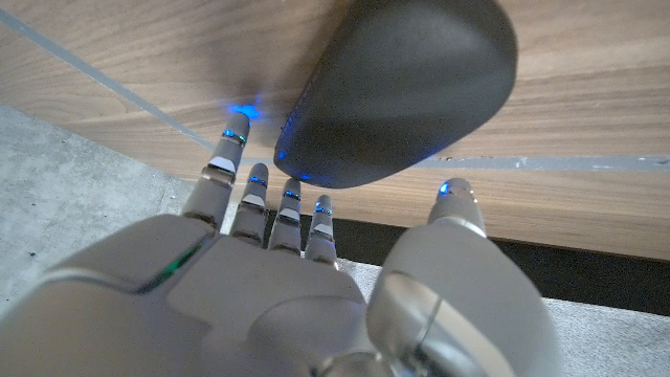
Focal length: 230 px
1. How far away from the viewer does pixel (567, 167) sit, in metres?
0.149 metres
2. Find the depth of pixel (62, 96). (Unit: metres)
0.212 metres
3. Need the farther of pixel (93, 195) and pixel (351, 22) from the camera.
pixel (93, 195)
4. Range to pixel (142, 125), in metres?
0.235 metres
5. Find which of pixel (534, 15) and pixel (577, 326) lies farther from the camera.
pixel (577, 326)
